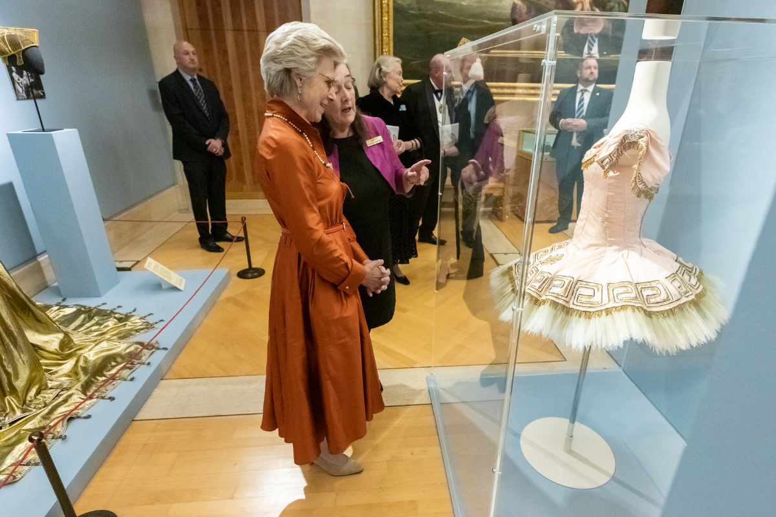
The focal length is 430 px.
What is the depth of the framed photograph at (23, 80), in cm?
319.5
